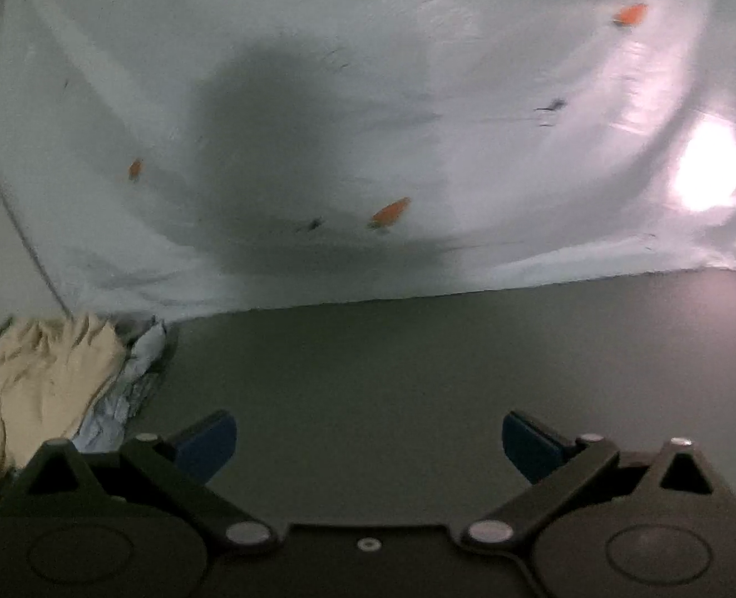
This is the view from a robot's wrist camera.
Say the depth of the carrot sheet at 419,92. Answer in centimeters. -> About 43.2 centimeters
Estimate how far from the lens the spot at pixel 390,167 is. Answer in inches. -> About 19.1 inches
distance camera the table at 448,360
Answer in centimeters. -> About 46.3 centimeters
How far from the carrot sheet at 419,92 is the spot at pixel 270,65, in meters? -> About 0.182 meters
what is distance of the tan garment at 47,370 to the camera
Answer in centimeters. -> About 44.0 centimeters
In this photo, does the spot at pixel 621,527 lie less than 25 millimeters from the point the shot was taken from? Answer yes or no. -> No
